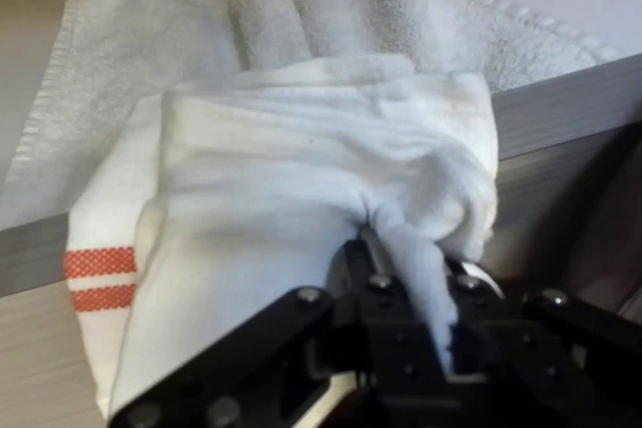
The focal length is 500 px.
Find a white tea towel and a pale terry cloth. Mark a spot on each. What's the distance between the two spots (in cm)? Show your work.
White tea towel: pixel (208, 16), depth ≈ 39.3 cm
Pale terry cloth: pixel (321, 146), depth ≈ 16.1 cm
Offset in the image plane ≈ 15.0 cm
Depth offset = 39.3 − 16.1 = 23.2 cm
Distance = √(offset in the image plane² + depth offset²) = √(15.0² + 23.2²) = 27.6 cm
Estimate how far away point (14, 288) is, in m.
0.176
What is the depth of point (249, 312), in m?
0.148
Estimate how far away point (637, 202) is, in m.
0.145
